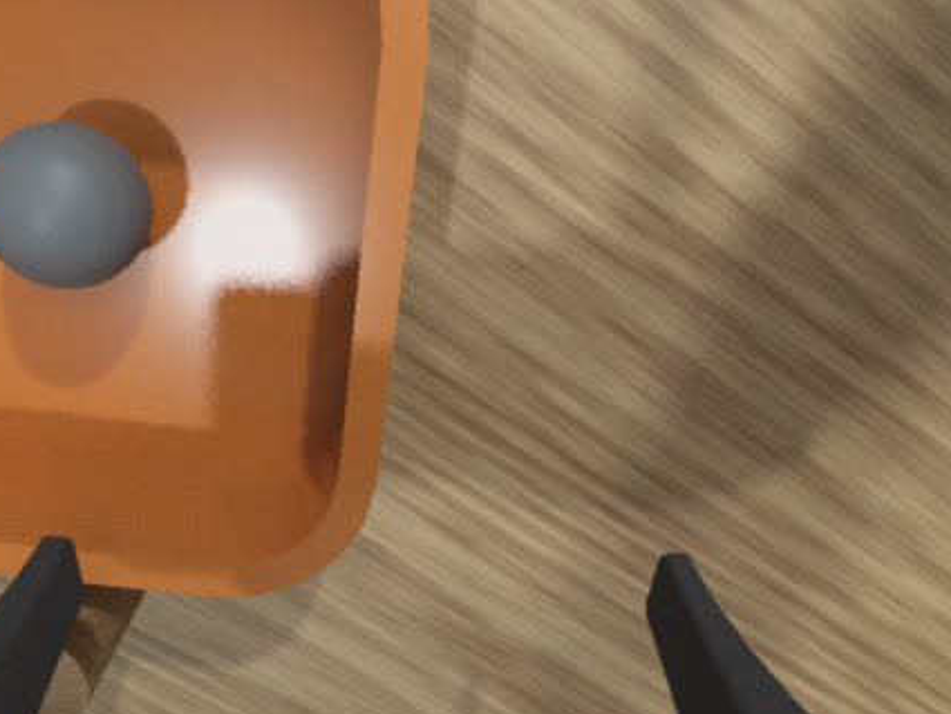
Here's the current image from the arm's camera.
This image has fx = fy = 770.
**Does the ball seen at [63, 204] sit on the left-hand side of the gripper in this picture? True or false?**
True

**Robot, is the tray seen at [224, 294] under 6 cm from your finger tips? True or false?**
False

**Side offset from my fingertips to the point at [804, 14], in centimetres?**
My estimate is 9.6 cm right.

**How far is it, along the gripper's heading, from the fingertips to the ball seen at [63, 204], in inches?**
Approx. 1.8 in.

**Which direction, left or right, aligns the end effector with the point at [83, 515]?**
The point at [83, 515]? left.

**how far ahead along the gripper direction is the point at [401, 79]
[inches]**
1.5 in in the pointing direction.

